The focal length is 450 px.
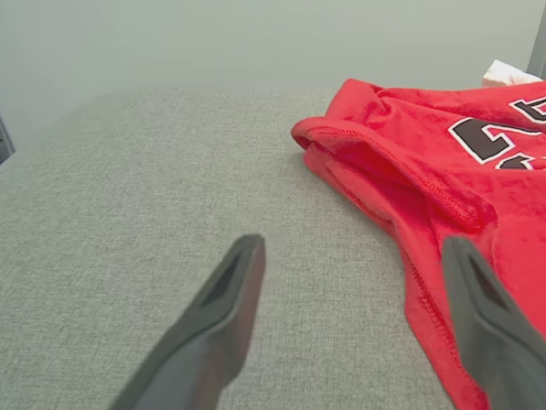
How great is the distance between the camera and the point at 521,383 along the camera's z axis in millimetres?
66

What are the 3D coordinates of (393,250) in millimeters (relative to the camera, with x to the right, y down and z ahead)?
(68, 26, 244)

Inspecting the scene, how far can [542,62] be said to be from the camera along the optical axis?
711mm

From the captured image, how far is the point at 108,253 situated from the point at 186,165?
0.094 meters

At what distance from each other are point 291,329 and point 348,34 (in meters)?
0.612

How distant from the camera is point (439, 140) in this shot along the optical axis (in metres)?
0.298

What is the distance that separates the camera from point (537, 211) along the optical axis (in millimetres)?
239

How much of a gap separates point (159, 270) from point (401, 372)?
5.36 inches

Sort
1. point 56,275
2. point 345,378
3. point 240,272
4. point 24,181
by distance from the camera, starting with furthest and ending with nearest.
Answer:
point 24,181 > point 56,275 > point 345,378 > point 240,272

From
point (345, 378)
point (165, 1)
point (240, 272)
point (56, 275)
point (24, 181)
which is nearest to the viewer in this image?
point (240, 272)

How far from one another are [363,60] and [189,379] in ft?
2.411

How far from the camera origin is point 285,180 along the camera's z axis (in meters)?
0.305

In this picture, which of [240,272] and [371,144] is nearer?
[240,272]

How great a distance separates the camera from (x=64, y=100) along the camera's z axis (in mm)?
833

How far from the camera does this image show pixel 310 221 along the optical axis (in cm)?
26.9

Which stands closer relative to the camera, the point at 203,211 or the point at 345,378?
the point at 345,378

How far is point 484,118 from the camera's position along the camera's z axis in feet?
1.033

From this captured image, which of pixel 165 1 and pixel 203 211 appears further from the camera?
pixel 165 1

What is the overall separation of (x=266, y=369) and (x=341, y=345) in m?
0.036

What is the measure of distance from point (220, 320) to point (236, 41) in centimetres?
71.4

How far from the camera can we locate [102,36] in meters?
0.756

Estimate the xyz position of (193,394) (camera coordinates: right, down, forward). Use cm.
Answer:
(-1.3, 3.0, 7.2)

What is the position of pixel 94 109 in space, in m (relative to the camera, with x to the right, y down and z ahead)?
(-0.159, -0.086, 0.435)
